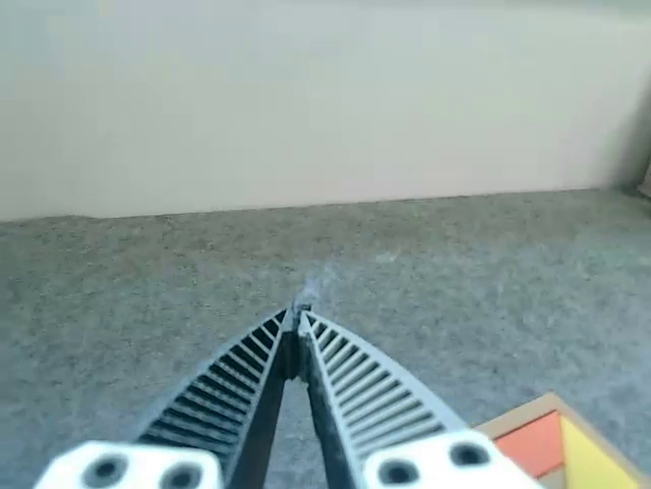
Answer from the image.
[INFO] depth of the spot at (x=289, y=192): 0.493 meters.
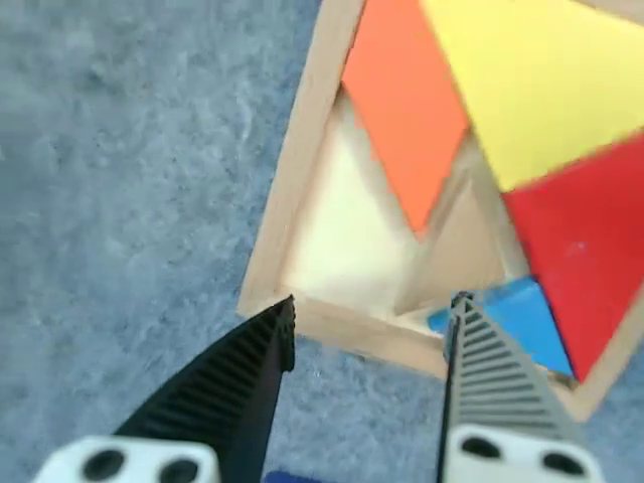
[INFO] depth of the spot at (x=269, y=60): 0.127 meters.
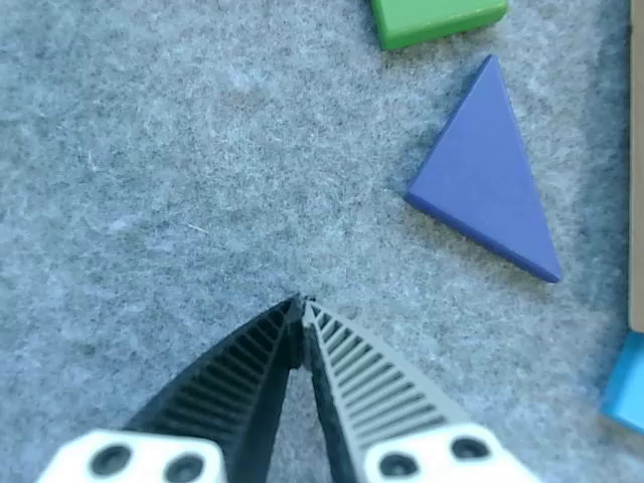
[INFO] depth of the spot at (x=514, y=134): 0.122 meters.
